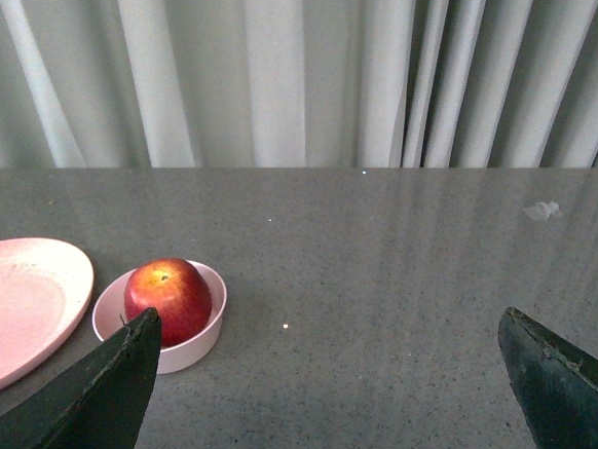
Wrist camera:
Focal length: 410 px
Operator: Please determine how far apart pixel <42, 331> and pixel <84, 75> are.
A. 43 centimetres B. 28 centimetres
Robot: A.
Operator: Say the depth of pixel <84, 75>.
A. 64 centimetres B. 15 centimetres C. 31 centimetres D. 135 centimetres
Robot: A.
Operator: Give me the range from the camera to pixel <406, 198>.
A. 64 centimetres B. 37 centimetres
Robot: A.
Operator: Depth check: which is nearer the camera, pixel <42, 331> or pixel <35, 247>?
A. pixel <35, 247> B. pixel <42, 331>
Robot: B.
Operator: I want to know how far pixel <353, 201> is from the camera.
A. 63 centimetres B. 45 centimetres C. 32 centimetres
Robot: A.
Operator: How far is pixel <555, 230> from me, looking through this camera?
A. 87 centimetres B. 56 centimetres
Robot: B.
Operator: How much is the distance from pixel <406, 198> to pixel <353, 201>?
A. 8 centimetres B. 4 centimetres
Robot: A.
